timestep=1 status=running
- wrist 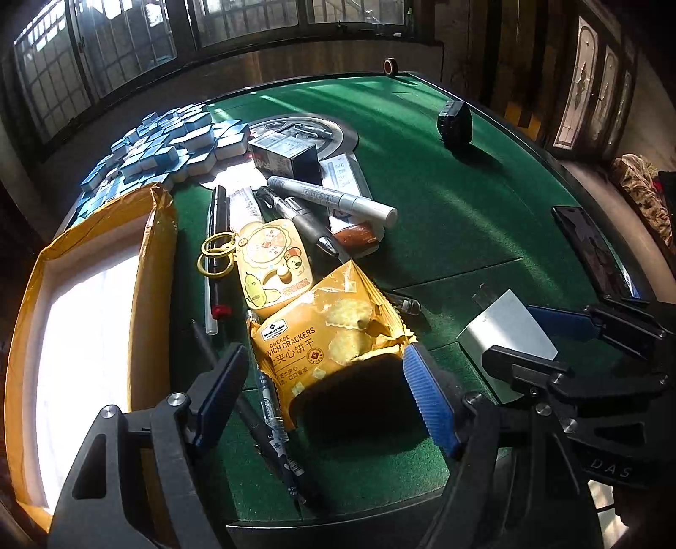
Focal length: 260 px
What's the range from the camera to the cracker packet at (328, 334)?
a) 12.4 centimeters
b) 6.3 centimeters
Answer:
a
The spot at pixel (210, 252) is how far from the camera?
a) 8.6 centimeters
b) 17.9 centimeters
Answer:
b
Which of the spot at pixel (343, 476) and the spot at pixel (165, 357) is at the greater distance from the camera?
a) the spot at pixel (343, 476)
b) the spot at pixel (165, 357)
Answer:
b
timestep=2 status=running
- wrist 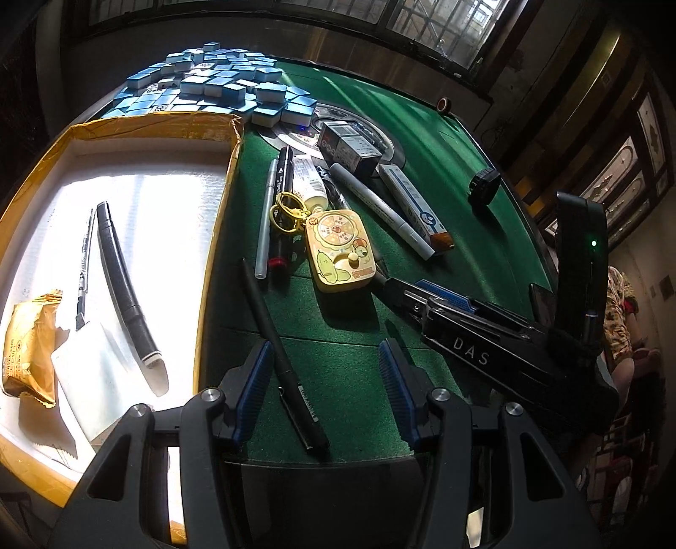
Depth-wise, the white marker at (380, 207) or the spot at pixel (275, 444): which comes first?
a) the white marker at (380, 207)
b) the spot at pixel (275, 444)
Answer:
b
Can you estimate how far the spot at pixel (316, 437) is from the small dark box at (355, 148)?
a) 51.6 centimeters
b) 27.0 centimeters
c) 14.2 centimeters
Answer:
b
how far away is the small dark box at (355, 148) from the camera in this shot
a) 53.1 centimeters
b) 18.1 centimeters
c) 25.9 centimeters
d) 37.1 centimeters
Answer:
c
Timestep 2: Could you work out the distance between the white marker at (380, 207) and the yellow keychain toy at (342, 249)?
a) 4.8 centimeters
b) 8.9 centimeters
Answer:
b
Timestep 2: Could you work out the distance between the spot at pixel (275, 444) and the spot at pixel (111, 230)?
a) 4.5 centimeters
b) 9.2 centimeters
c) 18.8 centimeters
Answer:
c
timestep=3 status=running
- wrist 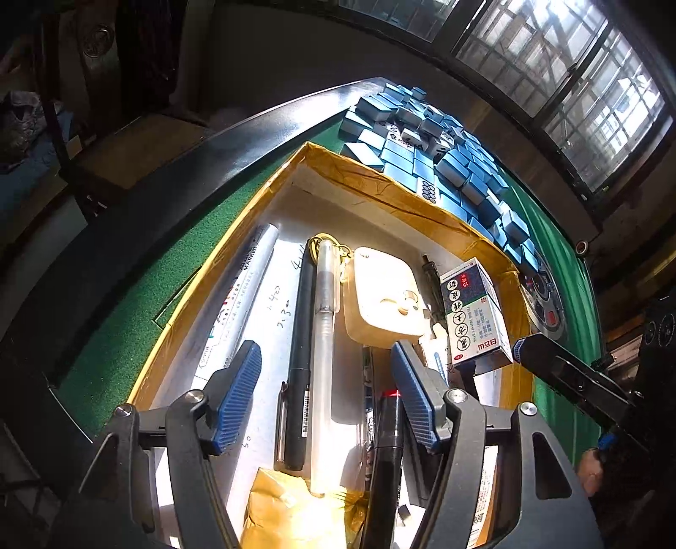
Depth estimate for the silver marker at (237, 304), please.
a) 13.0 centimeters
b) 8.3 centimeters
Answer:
a
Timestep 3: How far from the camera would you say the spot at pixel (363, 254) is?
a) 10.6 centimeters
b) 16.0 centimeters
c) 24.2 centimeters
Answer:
b
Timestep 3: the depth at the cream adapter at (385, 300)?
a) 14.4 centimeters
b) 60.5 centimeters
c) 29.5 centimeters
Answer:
a
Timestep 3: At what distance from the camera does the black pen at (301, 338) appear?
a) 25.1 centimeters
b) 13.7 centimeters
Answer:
b
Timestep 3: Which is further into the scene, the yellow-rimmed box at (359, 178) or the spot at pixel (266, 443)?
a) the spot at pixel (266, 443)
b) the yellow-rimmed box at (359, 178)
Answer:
b
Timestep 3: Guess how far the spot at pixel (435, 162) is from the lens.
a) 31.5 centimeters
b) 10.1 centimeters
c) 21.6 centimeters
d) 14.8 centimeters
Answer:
a
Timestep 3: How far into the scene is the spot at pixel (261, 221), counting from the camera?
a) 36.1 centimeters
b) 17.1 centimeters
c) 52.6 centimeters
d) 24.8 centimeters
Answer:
b
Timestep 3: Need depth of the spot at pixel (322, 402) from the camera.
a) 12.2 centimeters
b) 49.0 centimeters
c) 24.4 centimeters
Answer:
a
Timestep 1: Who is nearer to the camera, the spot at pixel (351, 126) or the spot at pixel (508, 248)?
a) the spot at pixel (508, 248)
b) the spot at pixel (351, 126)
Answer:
a
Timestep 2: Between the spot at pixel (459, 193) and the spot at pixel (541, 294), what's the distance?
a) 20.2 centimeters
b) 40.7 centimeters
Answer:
a
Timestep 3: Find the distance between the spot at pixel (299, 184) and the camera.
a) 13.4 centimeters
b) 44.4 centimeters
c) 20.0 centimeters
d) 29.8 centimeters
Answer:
c
